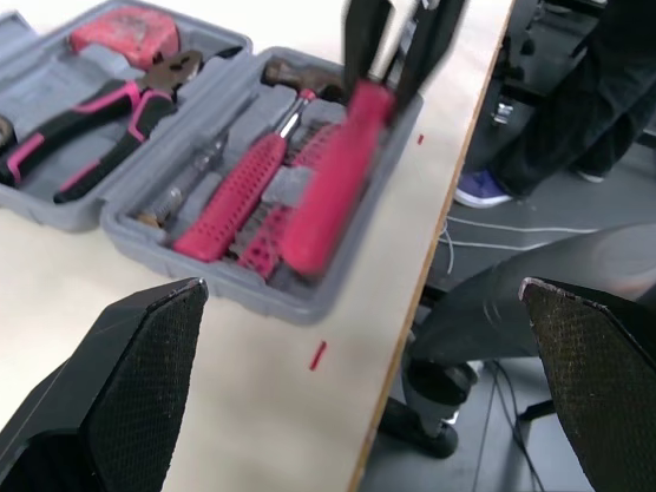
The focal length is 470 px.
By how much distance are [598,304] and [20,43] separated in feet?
1.169

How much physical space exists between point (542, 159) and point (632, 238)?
3.090 ft

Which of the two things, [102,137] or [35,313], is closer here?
[35,313]

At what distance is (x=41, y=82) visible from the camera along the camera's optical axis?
0.963ft

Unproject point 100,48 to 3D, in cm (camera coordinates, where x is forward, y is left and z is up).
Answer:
(31.4, 15.5, 13.4)

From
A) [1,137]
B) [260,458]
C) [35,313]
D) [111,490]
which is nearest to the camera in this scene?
[111,490]

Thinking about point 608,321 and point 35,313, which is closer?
point 608,321

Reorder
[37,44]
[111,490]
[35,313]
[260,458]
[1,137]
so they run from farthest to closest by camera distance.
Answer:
1. [37,44]
2. [1,137]
3. [35,313]
4. [260,458]
5. [111,490]

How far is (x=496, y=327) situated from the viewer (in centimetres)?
47.1

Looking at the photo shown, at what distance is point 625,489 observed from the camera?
69mm

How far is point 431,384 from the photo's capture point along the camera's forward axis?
621 millimetres

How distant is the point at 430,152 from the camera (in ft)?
1.079

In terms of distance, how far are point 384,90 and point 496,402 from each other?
938mm

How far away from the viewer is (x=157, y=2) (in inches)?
15.47

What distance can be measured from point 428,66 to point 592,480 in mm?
165

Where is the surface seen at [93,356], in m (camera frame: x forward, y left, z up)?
(0.063, 0.033, -0.015)

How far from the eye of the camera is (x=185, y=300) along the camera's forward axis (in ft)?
0.286

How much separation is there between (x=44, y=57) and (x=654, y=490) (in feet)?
1.215

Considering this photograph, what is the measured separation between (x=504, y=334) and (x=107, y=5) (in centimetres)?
45.4

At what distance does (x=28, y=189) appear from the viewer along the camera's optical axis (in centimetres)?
24.1

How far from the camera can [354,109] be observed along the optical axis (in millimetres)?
210

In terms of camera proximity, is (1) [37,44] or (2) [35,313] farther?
(1) [37,44]

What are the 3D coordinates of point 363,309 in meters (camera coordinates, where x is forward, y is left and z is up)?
(0.236, -0.018, -0.032)
